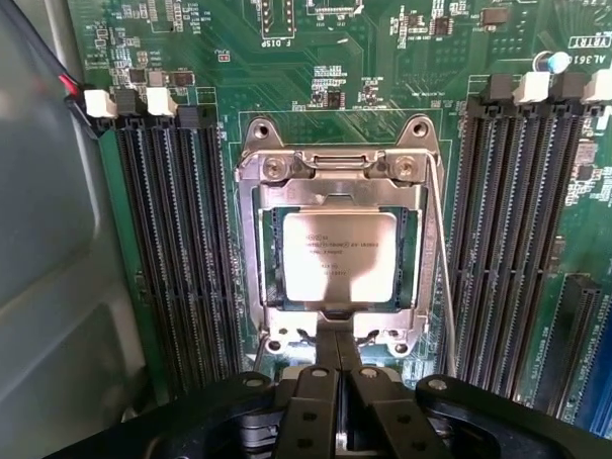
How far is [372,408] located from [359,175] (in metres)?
0.081

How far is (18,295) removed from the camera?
0.116 metres

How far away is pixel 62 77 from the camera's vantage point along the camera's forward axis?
12.7 centimetres

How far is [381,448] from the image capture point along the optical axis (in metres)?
0.079

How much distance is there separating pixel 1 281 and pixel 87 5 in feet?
0.306

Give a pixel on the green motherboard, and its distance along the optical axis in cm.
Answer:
(284, 77), 13.7 cm

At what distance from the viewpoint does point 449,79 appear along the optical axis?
0.134 meters

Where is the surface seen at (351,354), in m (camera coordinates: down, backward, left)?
(0.040, -0.128, -0.015)

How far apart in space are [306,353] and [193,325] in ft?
0.171

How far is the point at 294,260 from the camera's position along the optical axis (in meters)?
0.155

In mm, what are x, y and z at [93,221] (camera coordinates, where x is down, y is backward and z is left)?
(-3, -152, 82)

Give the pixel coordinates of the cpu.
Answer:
(332,256)

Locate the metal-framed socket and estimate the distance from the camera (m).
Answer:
(274, 169), 0.144 m

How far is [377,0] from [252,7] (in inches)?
1.59

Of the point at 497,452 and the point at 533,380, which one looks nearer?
the point at 497,452

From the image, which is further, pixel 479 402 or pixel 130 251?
pixel 130 251

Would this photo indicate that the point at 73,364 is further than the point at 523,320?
No

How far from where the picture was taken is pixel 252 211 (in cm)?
15.3

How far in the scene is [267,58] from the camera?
0.135m

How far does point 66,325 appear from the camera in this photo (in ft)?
0.451
